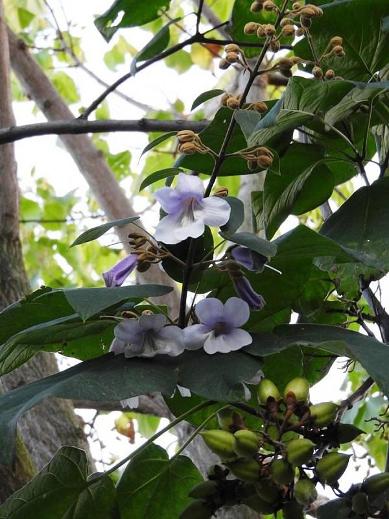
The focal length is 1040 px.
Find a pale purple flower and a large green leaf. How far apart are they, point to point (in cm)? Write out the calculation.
Pale purple flower: at (188, 210), depth ≈ 84.0 cm
Large green leaf: at (109, 296), depth ≈ 75.7 cm
Difference in the image plane ≈ 8.8 cm
Depth difference = 84.0 − 75.7 = 8.3 cm
Distance = √(difference in the image plane² + depth difference²) = √(8.8² + 8.3²) = 12.1 cm
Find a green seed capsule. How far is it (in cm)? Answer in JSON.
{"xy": [246, 469], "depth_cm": 76.2}
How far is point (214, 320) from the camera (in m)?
0.824
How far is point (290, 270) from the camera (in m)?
0.921
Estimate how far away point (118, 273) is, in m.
0.879
